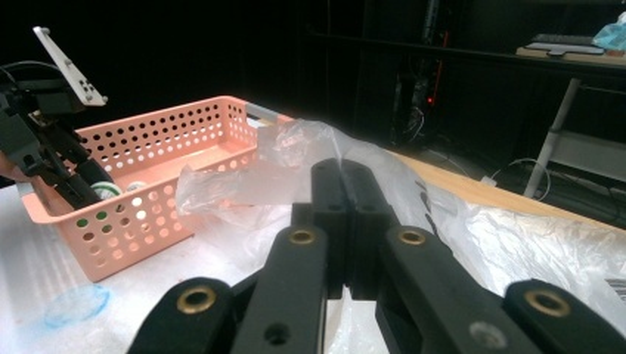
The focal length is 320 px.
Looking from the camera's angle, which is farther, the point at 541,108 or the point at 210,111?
the point at 541,108

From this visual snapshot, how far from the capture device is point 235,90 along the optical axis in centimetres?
137.5

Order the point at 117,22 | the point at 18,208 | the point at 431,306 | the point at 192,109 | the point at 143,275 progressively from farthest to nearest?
the point at 117,22, the point at 192,109, the point at 18,208, the point at 143,275, the point at 431,306

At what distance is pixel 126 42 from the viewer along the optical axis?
38.14 inches

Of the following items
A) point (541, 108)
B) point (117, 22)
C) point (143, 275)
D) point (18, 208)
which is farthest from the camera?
point (541, 108)

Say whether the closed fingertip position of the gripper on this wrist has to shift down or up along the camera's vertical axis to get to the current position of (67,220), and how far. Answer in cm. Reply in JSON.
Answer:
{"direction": "down", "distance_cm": 2.9}

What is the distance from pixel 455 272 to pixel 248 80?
1.461 metres

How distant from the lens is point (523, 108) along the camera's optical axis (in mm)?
1511

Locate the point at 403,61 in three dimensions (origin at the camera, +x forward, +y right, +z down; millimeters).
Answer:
(1903, 543, -688)

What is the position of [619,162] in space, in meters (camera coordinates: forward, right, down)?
(1.264, 1.216, -0.055)

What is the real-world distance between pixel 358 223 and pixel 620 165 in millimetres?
1692

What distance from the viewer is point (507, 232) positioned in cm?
33.7

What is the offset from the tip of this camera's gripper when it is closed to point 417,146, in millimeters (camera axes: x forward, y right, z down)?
(1846, 630, -190)

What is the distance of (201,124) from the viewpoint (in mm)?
529

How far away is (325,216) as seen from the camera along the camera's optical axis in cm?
8.0

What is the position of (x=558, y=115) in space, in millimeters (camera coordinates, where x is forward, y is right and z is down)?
(1319, 1020, -253)

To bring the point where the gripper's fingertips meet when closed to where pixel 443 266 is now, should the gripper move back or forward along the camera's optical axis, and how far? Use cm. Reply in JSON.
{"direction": "back", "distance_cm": 5.0}

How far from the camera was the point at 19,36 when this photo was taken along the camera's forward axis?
30.94 inches

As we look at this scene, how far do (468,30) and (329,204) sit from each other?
6.774 feet

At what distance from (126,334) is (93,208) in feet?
0.347

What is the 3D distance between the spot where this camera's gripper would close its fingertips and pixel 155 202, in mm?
253

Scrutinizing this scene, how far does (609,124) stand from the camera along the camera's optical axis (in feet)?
4.103

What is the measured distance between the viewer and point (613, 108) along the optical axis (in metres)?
1.223

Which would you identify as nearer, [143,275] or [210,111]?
[143,275]

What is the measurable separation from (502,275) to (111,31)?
3.664ft

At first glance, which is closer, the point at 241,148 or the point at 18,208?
the point at 18,208

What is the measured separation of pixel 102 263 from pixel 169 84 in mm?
965
